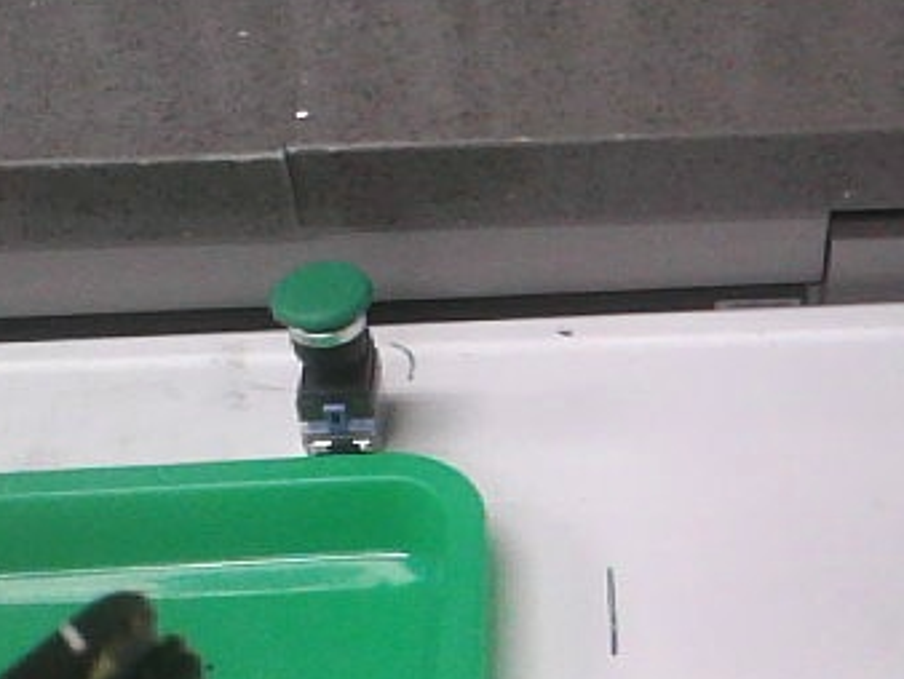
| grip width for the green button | 0.036 m |
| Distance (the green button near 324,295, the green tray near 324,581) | 0.104 m |
